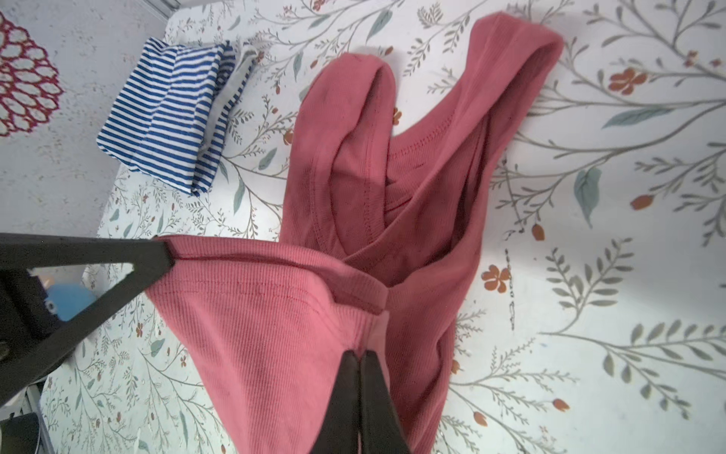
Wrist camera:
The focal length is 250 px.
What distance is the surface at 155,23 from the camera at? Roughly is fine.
506 millimeters
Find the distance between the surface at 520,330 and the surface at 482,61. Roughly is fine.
165 millimeters
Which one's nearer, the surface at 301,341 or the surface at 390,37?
The surface at 301,341
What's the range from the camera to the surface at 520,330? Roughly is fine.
156 millimeters
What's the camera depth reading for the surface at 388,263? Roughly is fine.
188 millimeters
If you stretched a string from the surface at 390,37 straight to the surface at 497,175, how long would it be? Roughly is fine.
158 millimeters
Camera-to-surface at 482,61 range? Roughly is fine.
172 millimeters
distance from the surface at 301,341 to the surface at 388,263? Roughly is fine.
80 millimeters
